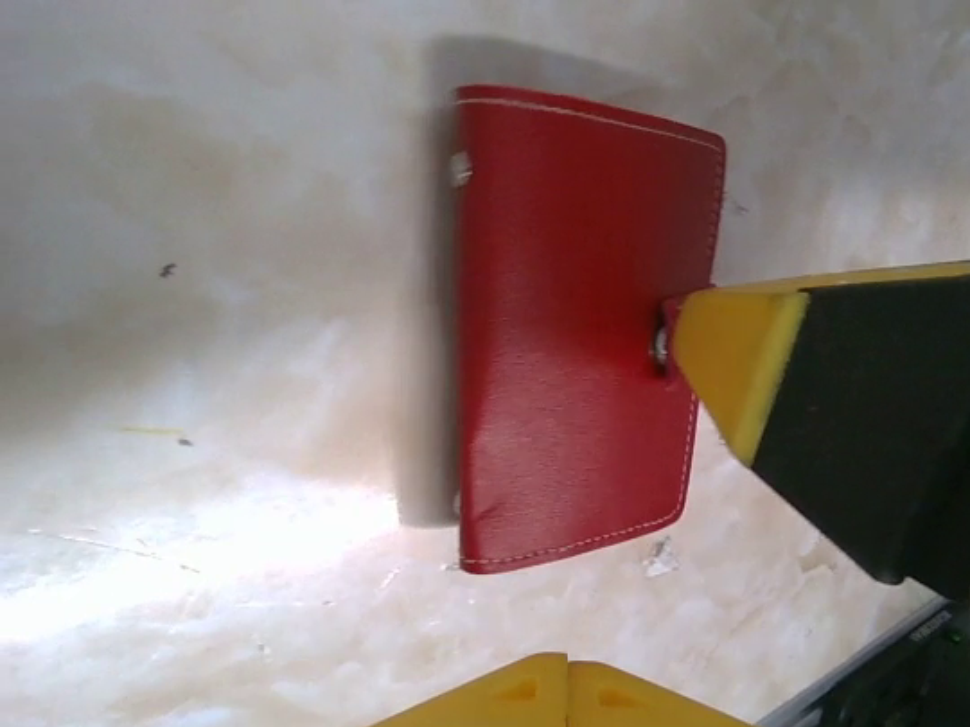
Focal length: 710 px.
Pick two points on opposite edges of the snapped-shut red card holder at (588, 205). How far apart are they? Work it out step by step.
Actual span ≈ 10.7 cm
Edge pixels: (589, 103), (589, 550)
Span in the image = 550 − 103 = 447 px
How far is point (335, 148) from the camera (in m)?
0.139
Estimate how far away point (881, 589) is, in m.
0.353
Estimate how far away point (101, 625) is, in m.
0.134
